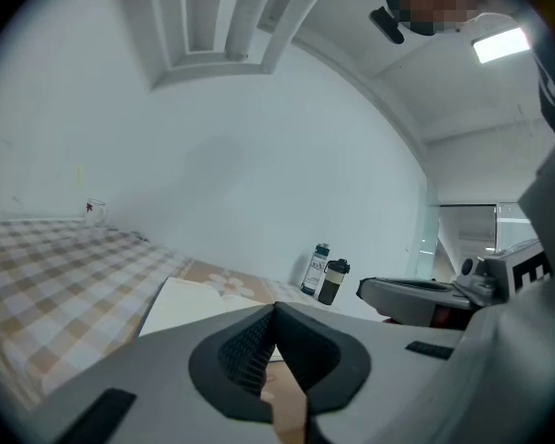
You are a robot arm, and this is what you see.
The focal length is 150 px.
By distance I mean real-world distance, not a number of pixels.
the spot at [285, 351] → the spot at [363, 210] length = 102.4 centimeters
the spot at [227, 203] → the spot at [396, 118] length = 219.4 centimeters
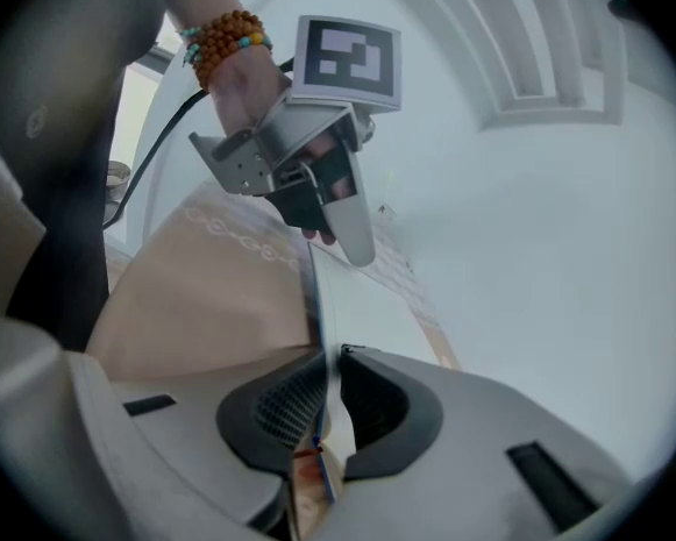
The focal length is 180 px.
the spot at [393, 256] → the spot at [268, 332] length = 50.8 centimeters
the spot at [297, 143] → the spot at [390, 186] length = 70.3 centimeters
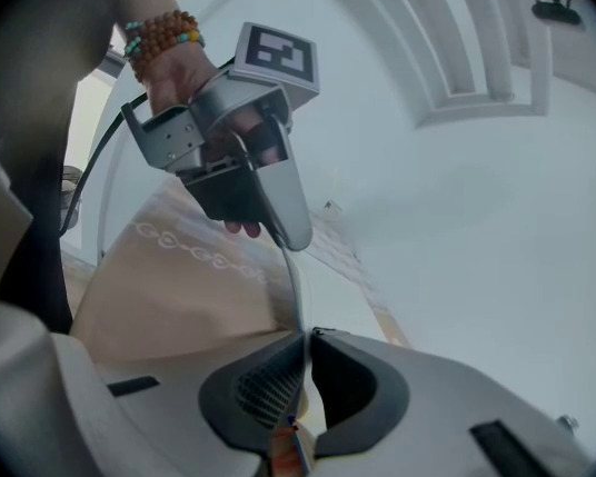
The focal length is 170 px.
the spot at [458, 195] → the spot at [199, 112] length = 70.2 centimeters
the spot at [155, 290] → the spot at [439, 201] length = 72.3 centimeters
